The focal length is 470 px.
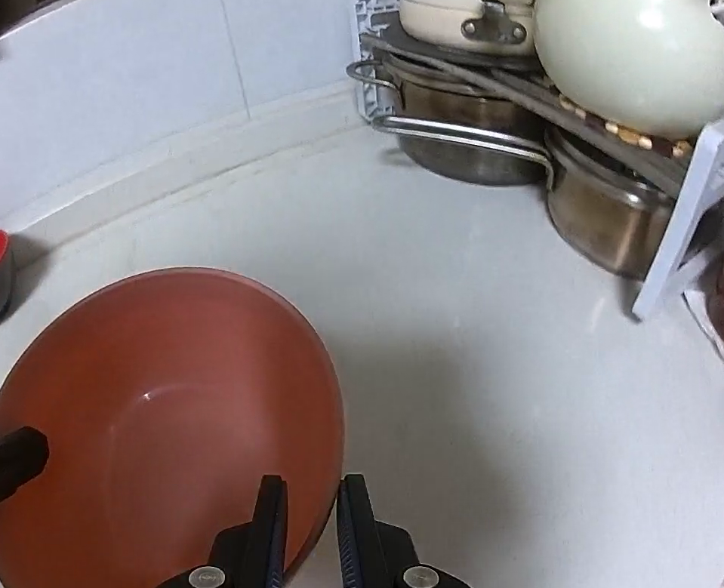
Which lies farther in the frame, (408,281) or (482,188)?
(482,188)

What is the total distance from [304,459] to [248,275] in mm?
250

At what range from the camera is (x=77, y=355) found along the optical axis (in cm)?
15.4

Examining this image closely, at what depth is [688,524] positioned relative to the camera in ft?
0.68

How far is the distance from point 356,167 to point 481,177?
0.13 m

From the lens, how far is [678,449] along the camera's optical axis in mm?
244

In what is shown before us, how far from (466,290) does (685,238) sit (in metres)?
0.17

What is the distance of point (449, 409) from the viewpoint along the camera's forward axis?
0.28m

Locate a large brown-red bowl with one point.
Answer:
[168, 418]

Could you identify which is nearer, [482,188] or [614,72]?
[614,72]

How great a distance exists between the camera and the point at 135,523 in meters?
0.14

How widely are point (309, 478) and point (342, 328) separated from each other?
191 millimetres

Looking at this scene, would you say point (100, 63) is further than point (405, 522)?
Yes

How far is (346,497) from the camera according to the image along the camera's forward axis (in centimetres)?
10.4

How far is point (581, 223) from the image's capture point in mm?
357

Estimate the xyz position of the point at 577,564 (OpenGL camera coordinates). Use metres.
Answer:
(0.123, -0.140, -0.203)

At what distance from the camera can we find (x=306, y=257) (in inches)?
15.15

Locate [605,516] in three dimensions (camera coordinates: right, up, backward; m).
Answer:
(0.146, -0.121, -0.220)
